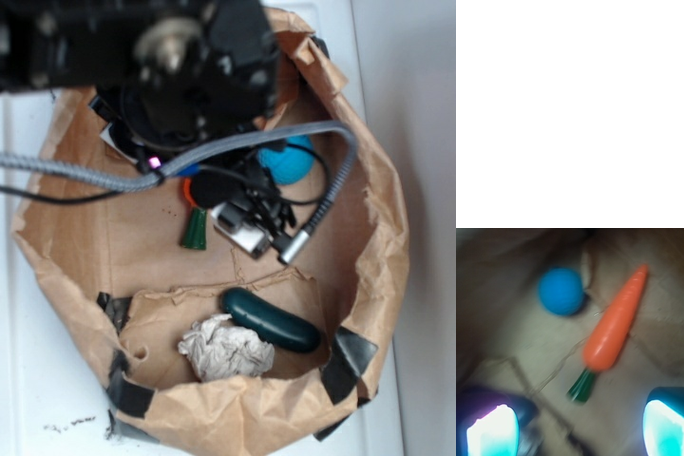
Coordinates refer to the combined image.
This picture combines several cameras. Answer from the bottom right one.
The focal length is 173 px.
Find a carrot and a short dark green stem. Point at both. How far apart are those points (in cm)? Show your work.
Carrot: pixel (615, 328), depth: about 13.9 cm
Short dark green stem: pixel (582, 386), depth: about 15.0 cm
Difference across the image: about 5.6 cm
Depth difference = 15.0 - 13.9 = 1.1 cm
Distance = sqrt(difference across the image^2 + depth difference^2) = sqrt(5.6^2 + 1.1^2) = 5.7 cm
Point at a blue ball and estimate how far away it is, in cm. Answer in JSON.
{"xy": [561, 291], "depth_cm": 12.8}
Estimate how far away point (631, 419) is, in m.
0.155
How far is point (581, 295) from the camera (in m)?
0.136
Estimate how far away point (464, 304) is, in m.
0.134
